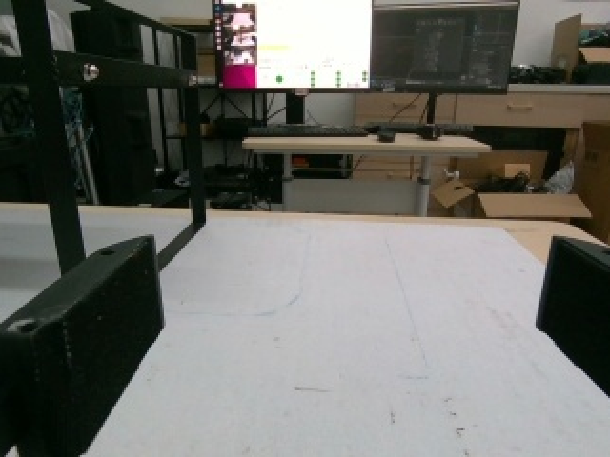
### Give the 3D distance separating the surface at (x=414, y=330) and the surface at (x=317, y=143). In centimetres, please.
about 109.7 centimetres

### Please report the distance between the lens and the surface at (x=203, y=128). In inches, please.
about 119.7 inches

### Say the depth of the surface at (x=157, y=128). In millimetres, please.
about 3047 millimetres

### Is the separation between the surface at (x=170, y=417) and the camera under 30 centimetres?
yes

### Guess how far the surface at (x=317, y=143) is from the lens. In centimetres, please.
about 129.1 centimetres

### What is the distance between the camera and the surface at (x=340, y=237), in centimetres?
about 39.2 centimetres

